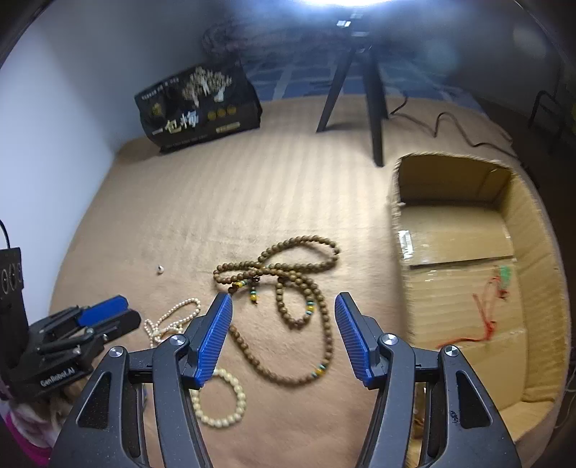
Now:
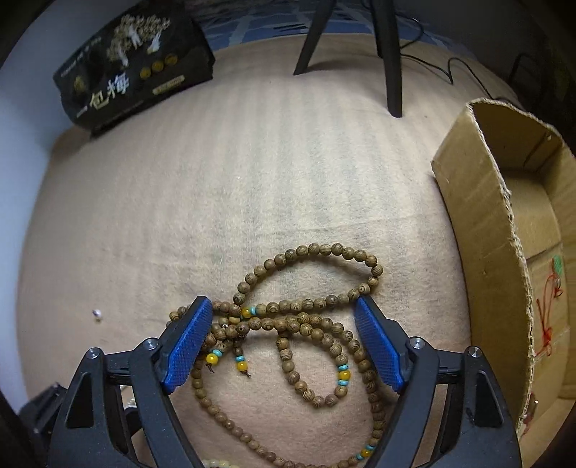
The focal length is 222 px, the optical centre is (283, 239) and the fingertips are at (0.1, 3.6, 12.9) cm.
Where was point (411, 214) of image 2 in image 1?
[366, 226]
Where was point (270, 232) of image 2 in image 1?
[284, 229]
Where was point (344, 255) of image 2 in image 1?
[319, 242]
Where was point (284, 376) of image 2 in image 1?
[276, 305]
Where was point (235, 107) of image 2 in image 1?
[274, 154]
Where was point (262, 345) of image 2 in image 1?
[268, 287]
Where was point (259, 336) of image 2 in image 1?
[267, 283]
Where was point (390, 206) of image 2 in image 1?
[353, 221]
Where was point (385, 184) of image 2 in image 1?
[354, 209]
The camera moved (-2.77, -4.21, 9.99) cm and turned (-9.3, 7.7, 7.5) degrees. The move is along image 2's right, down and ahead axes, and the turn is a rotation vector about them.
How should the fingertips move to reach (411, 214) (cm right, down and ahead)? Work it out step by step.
In image 1: (366, 226)
Lens distortion: too large to triangulate
Estimated depth ≈ 12.0 cm
Right of the camera ≈ 7.9 cm
Down from the camera ≈ -1.5 cm
From the fingertips = (right, down, depth) − fingertips = (7.9, -1.5, 12.0) − (0.1, 3.6, 12.9) = (7.8, -5.1, -0.9) cm
If I closed now, would that point be between the fingertips? no
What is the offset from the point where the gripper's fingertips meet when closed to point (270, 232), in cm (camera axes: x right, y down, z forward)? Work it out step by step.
In image 1: (284, 229)
Lens distortion: small
Without the rotation = (284, 229) rotated by (9.3, -7.7, -7.5) degrees = (250, 194)
Disparity in y = 194 − 232 = -38 px
Pixels from centre = 194 − 239 = -45 px
Depth = (focal length × move down − pixels from centre × move ahead) ÷ disparity = (222 × (-4.21) − (-45) × 9.99) ÷ (-38) = (-934.62 − (-449.55)) ÷ (-38) = -485.07 ÷ (-38) = 12.8 cm
Right of the camera = (x − centre x) × depth ÷ focal length = (270 − 283) × 12.8 ÷ 222 = -0.7 cm
Down from the camera = (y − centre y) × depth ÷ focal length = (232 − 239) × 12.8 ÷ 222 = -0.4 cm
From the fingertips = (right, down, depth) − fingertips = (-0.7, -0.4, 12.8) − (0.1, 3.6, 12.9) = (-0.8, -4.0, -0.1) cm
If I closed now, would that point be between the fingertips? no
